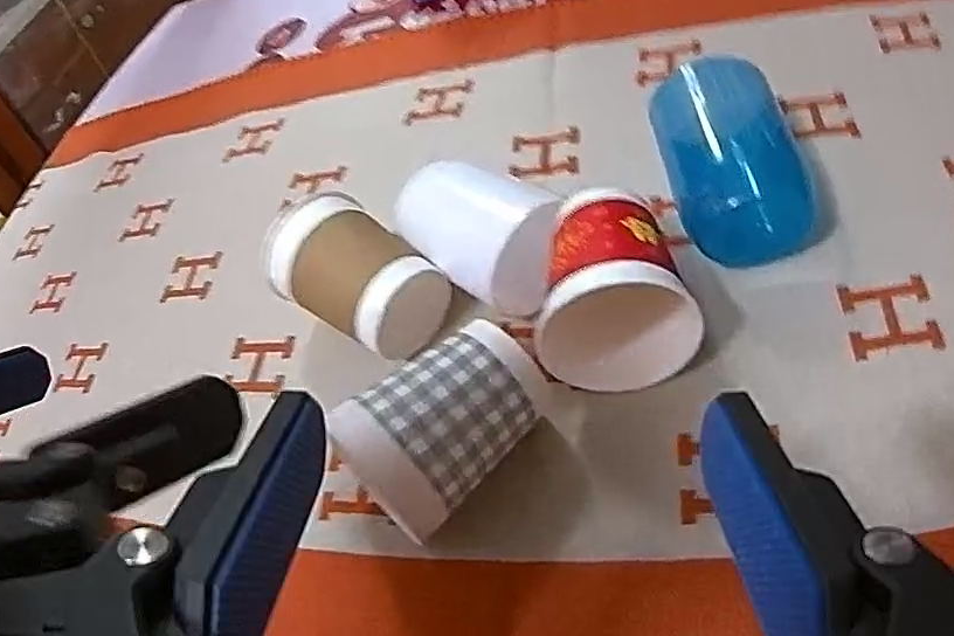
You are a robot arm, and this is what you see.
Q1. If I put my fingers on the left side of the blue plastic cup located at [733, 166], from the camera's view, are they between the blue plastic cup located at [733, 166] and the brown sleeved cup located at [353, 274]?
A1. yes

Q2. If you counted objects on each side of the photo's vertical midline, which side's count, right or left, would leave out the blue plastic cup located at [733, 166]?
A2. left

